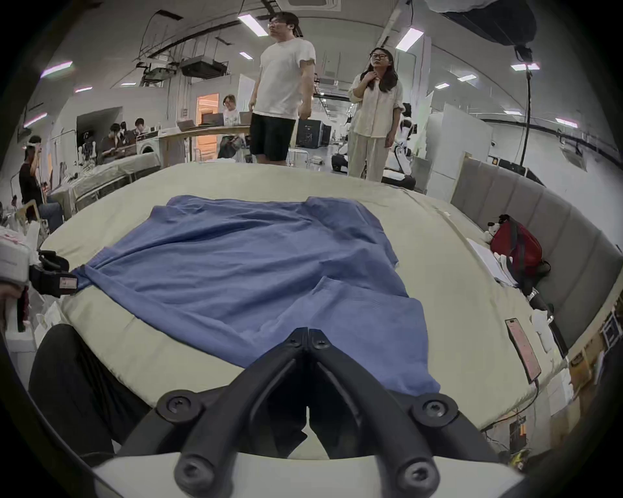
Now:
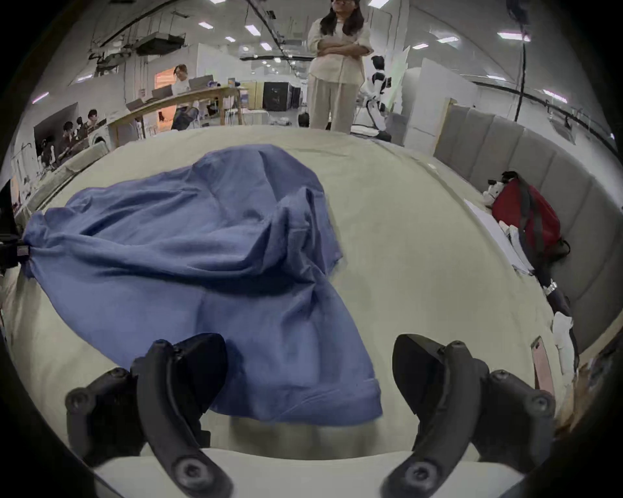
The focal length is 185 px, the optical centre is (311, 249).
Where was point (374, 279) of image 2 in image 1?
[413, 272]
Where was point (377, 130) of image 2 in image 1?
[403, 174]
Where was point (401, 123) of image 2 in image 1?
[424, 167]
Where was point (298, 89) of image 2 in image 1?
[329, 128]
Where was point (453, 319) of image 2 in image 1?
[451, 293]
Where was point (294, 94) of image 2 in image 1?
[325, 132]
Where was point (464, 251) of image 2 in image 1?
[461, 267]
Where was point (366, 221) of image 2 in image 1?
[406, 248]
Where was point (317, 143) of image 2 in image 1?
[366, 194]
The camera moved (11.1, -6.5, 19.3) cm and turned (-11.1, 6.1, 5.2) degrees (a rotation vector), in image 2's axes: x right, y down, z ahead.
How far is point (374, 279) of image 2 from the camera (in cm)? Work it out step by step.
In image 1: (413, 272)
Lens distortion: too large to triangulate
Estimated depth ≈ 16.3 cm
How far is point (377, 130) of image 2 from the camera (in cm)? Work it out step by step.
In image 1: (403, 174)
Lens distortion: too large to triangulate
Estimated depth ≈ 222.1 cm
